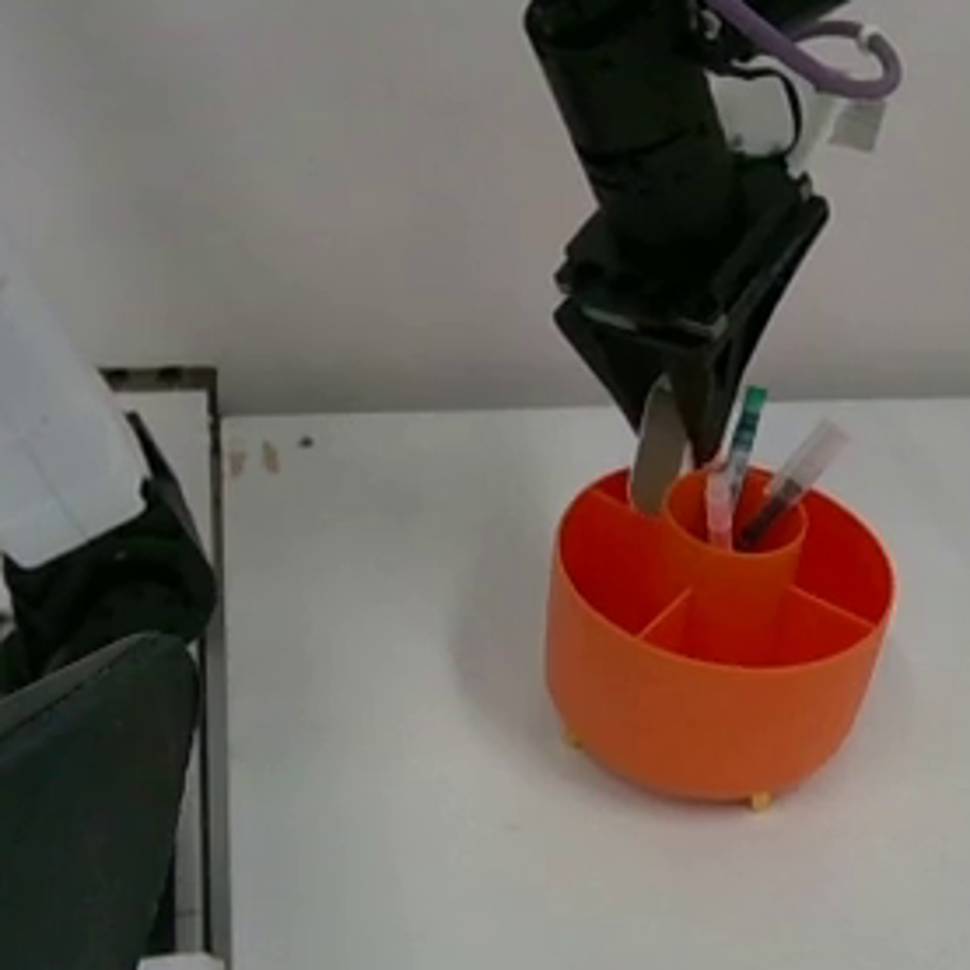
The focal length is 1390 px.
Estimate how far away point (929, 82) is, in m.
0.842
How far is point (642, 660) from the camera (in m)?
0.554
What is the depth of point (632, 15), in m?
0.457
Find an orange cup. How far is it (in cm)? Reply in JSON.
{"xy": [705, 663], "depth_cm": 54.4}
